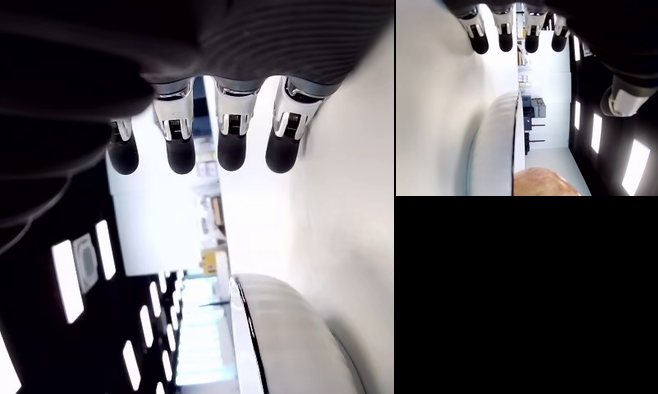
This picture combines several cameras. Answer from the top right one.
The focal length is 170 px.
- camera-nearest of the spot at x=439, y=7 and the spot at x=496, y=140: the spot at x=439, y=7
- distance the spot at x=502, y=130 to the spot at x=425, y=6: 8.1 cm
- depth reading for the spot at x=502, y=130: 9.9 cm
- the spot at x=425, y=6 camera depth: 5.7 cm
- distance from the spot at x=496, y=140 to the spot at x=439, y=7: 8.1 cm
